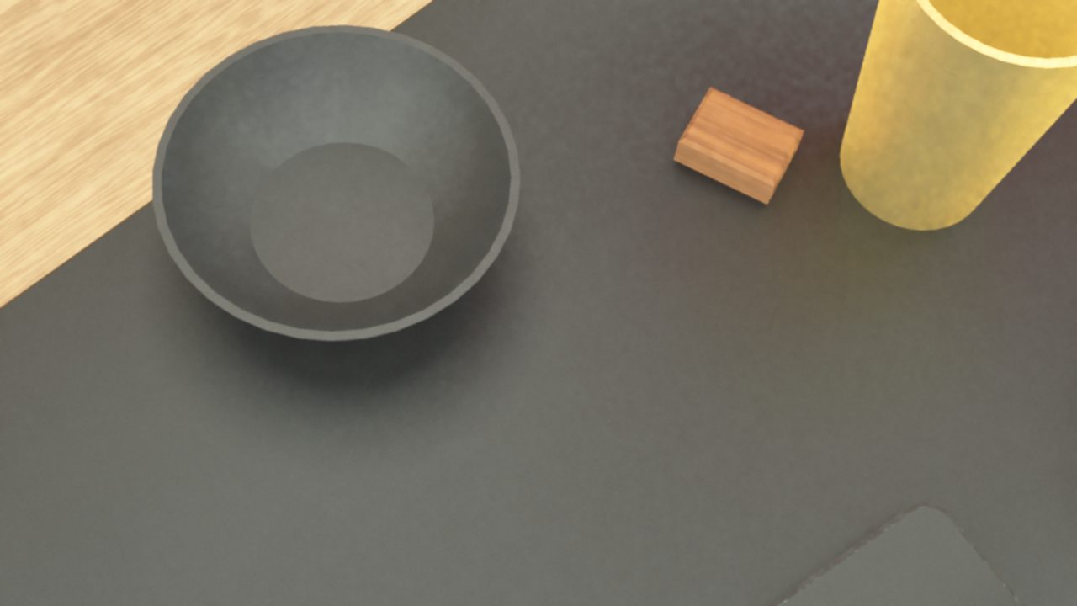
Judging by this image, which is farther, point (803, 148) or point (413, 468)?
point (803, 148)

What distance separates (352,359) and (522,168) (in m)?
0.093

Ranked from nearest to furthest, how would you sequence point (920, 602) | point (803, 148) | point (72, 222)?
1. point (920, 602)
2. point (803, 148)
3. point (72, 222)

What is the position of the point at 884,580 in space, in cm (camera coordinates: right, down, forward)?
(10.6, 8.5, 46.4)

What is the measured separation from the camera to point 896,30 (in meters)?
0.450

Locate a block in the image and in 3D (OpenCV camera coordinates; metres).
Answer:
[738, 145], at (0.069, -0.054, 0.522)

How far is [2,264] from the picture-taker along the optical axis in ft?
2.794

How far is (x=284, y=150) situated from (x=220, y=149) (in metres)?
0.023

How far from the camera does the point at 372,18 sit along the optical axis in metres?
0.956

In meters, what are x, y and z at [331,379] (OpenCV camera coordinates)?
(-0.067, 0.025, 0.491)

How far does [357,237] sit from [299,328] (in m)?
0.052

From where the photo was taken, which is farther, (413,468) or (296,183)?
(296,183)

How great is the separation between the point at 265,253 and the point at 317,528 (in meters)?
0.096

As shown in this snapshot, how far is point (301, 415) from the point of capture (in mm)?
484

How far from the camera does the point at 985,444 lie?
495 mm

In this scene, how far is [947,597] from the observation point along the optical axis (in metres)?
0.463

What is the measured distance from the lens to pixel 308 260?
19.86 inches

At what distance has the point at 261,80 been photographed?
0.511 meters
